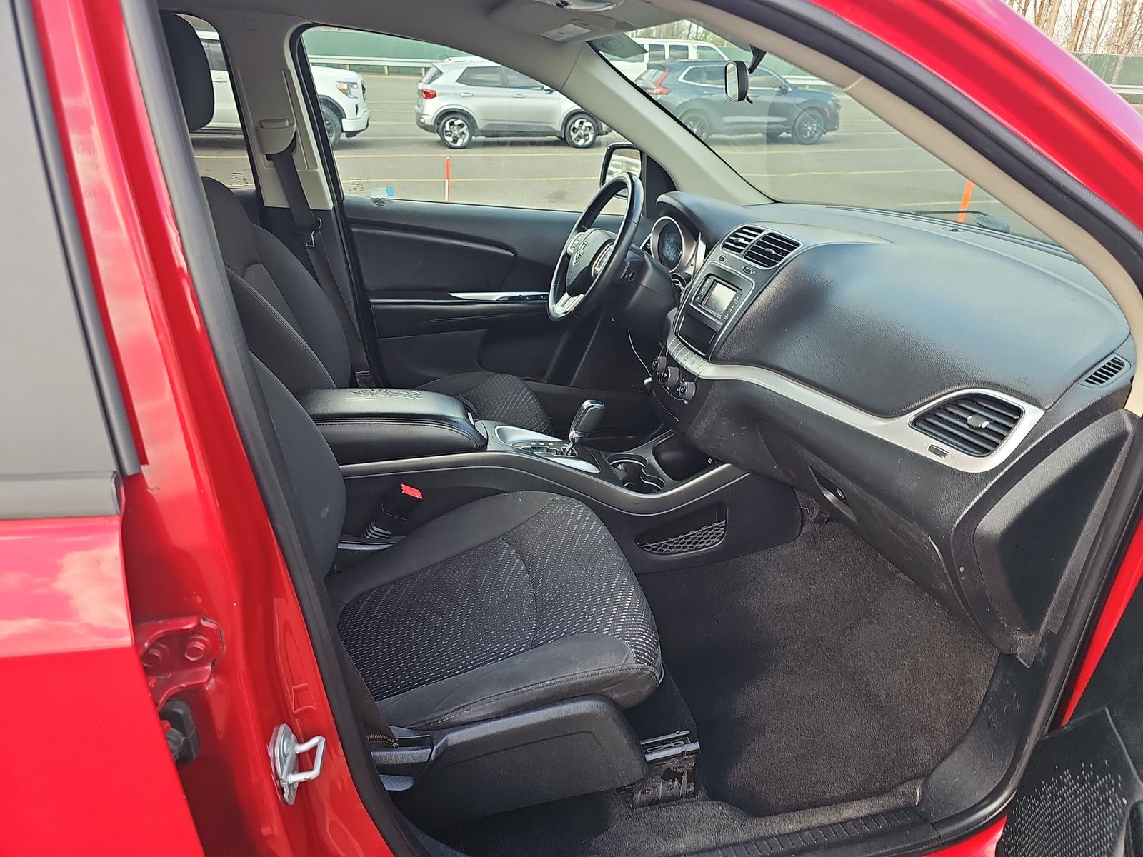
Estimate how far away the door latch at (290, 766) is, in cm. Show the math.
Edges: (286, 724), (286, 804)
True span ≈ 7.5 cm
Span in pixels = 804 - 724 = 80 px
Focal length ≈ 760 px
Depth = focal length * true span / span in pixels = 760 * 7.5 / 80 = 71.2 cm
